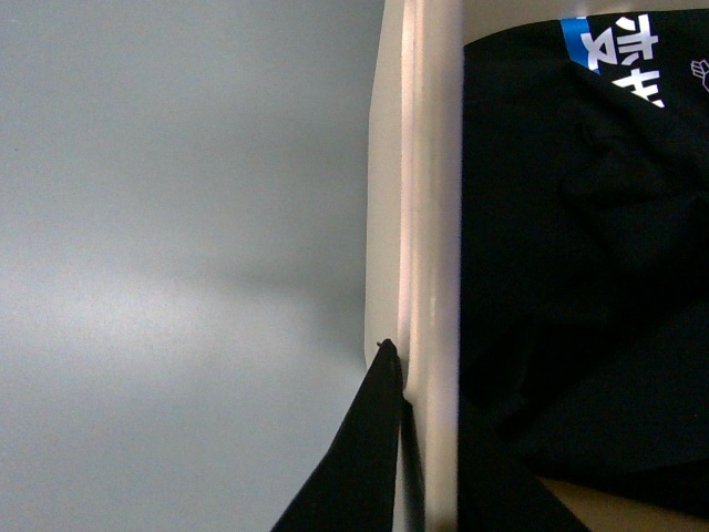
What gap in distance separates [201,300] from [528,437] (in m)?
0.190

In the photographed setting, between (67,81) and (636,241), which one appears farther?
(67,81)

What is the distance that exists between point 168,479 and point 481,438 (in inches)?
9.73

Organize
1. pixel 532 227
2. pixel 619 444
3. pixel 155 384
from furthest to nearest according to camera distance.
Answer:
pixel 155 384
pixel 532 227
pixel 619 444

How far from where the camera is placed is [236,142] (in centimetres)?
26.7

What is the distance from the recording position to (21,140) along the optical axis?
263mm

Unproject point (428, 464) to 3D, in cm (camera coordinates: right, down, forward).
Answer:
(1.1, 2.9, 6.8)

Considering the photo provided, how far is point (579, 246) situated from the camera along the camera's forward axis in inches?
8.67

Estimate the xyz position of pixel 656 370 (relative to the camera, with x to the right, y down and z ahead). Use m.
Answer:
(0.123, 0.040, 0.178)

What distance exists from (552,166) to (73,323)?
0.922ft

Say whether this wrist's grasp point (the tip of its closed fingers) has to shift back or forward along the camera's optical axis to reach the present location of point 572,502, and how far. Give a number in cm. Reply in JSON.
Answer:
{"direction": "forward", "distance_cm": 8.0}

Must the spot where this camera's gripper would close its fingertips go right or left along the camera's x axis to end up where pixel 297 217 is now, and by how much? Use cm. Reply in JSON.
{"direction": "left", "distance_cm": 4.3}

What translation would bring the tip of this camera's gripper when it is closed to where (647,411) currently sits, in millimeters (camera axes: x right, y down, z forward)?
(109, 35, 75)

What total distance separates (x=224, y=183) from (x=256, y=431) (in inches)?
5.87

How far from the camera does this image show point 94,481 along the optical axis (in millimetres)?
256

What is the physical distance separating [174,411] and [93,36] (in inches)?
9.13

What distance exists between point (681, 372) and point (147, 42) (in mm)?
328

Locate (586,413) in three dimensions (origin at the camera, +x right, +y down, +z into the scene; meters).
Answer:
(0.096, 0.058, 0.181)

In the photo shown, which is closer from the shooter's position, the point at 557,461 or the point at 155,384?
the point at 557,461

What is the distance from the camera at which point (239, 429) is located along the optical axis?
0.854ft

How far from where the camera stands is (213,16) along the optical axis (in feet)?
0.883

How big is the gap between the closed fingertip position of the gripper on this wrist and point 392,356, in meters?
0.012

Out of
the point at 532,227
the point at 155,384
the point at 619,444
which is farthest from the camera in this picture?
the point at 155,384

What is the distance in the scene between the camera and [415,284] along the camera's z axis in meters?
0.066

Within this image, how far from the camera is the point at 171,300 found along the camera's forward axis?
0.861ft

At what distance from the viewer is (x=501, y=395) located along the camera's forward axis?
0.645 ft

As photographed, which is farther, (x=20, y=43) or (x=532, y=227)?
(x=20, y=43)
